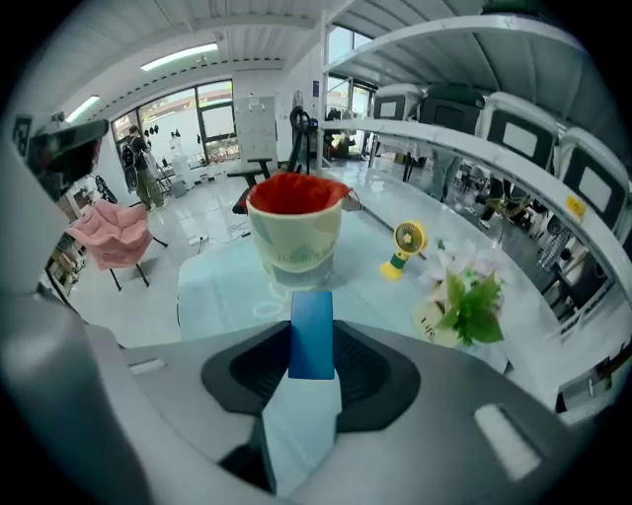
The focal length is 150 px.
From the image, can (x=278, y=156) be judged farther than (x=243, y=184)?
Yes

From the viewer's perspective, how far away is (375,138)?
3.762ft

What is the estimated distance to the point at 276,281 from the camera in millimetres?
313

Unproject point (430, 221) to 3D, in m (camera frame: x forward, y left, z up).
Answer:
(0.621, -0.568, 0.141)

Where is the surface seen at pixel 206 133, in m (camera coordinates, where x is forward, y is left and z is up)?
(2.559, 2.671, 2.854)

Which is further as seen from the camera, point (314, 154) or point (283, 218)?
point (314, 154)

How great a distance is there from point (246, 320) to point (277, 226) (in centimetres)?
20.4

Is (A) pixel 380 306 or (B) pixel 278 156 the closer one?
(A) pixel 380 306

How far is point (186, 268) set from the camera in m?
0.341

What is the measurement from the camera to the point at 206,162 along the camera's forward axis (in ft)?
9.687

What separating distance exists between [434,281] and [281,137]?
4049mm

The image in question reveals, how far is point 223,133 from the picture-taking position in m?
2.738

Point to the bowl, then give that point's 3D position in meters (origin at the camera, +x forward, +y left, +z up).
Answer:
[294,226], at (0.209, 0.030, 0.034)

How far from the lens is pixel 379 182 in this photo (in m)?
0.982

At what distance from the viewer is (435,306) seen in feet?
0.673

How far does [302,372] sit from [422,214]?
0.856 m

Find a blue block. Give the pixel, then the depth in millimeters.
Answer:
(313, 334), 98 millimeters

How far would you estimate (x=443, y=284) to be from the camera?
174 millimetres

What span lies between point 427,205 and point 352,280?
79.8 cm
